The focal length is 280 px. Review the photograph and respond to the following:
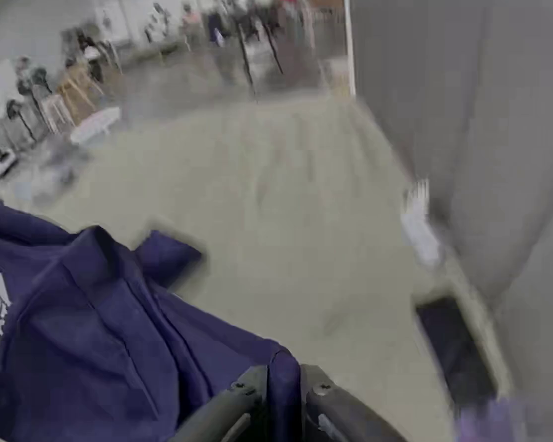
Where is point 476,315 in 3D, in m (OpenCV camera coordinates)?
(0.275, 0.124, 0.308)

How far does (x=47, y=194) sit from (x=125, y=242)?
16.67 inches

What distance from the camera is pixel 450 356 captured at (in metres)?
0.280

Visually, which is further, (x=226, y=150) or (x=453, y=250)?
(x=226, y=150)

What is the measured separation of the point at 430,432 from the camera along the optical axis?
0.225 meters

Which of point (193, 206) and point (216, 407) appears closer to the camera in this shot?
point (216, 407)

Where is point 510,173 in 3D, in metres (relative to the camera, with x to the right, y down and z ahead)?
(0.238, -0.055, 0.222)

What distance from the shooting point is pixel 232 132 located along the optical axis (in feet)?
2.699

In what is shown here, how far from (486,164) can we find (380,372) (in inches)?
10.91

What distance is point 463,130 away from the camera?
0.297 meters

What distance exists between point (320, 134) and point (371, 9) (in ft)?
1.149

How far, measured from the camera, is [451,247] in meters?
0.370

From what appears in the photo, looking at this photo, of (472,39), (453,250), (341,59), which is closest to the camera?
(472,39)

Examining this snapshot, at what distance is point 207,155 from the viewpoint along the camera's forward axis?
0.736 meters

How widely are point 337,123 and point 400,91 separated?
0.309 metres

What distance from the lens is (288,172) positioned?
24.29 inches

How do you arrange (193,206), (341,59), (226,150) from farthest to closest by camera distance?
(341,59), (226,150), (193,206)

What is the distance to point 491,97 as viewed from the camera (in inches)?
8.93

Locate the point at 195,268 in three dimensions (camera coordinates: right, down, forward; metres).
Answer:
(-0.136, 0.077, 0.455)

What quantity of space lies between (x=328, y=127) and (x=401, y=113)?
0.296 meters

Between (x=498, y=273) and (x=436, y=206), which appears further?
(x=436, y=206)

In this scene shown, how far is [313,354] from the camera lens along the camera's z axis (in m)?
0.323

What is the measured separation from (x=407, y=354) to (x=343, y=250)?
18.9 centimetres
